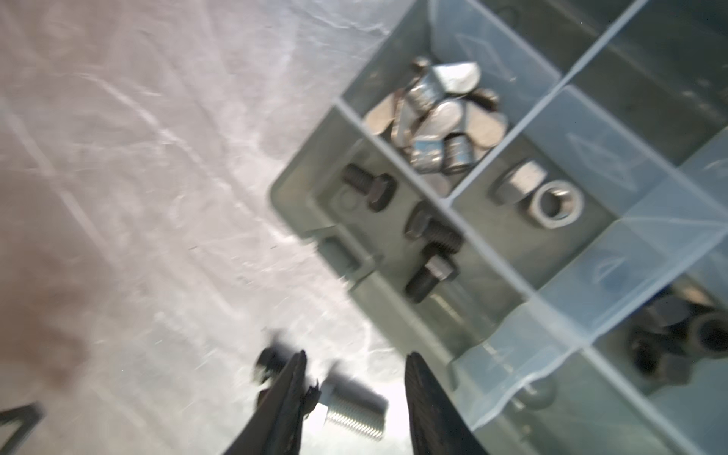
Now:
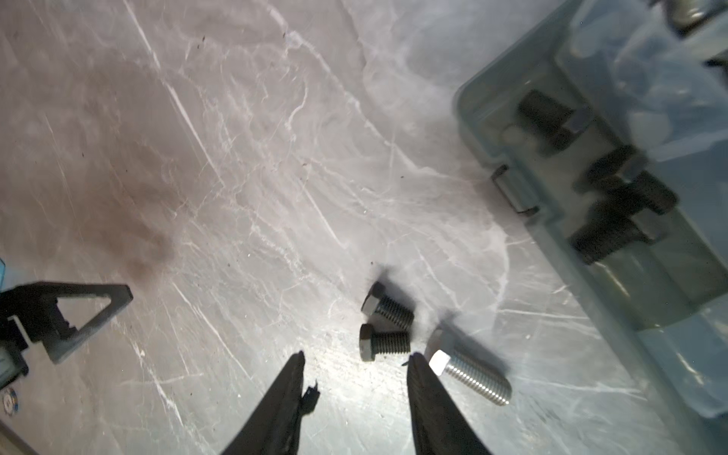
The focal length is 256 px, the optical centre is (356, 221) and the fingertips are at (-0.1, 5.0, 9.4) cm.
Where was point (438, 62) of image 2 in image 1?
[284, 143]
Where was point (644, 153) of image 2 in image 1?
[435, 204]
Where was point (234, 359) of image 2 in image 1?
[161, 447]
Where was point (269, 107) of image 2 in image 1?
[154, 199]
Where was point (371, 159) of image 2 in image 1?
[246, 235]
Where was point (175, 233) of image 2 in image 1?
[87, 333]
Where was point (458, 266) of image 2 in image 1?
[331, 319]
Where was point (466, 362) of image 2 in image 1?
[346, 406]
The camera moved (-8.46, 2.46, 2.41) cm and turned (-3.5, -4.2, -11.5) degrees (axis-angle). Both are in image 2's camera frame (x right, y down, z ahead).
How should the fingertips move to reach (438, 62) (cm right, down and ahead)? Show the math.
Match in image 1: (284, 143)
Lens distortion: small
With the camera's turn undone = (284, 143) rotated by (3.5, 4.2, 11.5) degrees = (321, 116)
Parallax in x = 321 − 438 = -117 px
Pixels from centre = 321 − 356 = -35 px
Depth = (focal length × move right − pixels from centre × move ahead) / parallax = (256 × (-8.46) − (-35) × 2.41) / (-117) = (-2165.76 − (-84.35)) / (-117) = -2081.41 / (-117) = 17.8 cm
Right of the camera ≈ 5.8 cm
Down from the camera ≈ -10.3 cm
From the fingertips = (right, down, depth) − fingertips = (5.8, -10.3, 17.8) − (-0.1, 5.0, 9.4) = (5.9, -15.3, 8.4) cm
Between the fingers? no
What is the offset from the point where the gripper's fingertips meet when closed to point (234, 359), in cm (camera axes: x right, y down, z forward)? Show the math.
Match in image 1: (161, 447)
Lens distortion: small
With the camera's turn undone = (161, 447) rotated by (3.5, 4.2, 11.5) degrees = (162, 373)
Parallax in x = 162 − 234 = -72 px
Pixels from centre = 162 − 356 = -194 px
Depth = (focal length × move right − pixels from centre × move ahead) / parallax = (256 × (-8.46) − (-194) × 2.41) / (-72) = (-2165.76 − (-467.54)) / (-72) = -1698.22 / (-72) = 23.6 cm
Right of the camera ≈ -11.2 cm
Down from the camera ≈ 12.0 cm
From the fingertips = (right, down, depth) − fingertips = (-11.2, 12.0, 23.6) − (-0.1, 5.0, 9.4) = (-11.1, 7.0, 14.2) cm
Between the fingers? no
